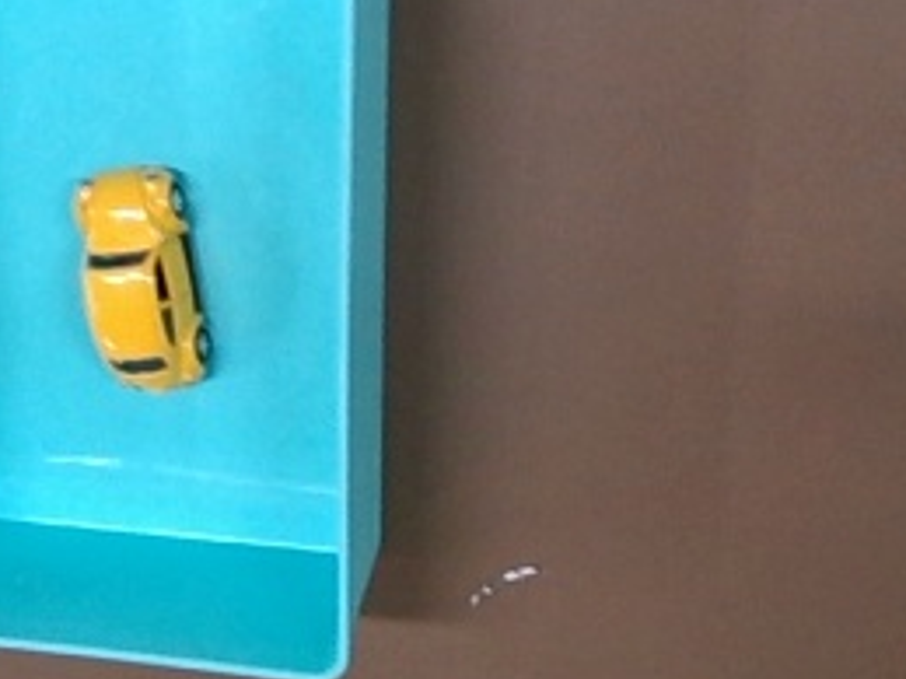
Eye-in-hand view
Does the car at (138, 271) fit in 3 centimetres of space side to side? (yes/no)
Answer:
No
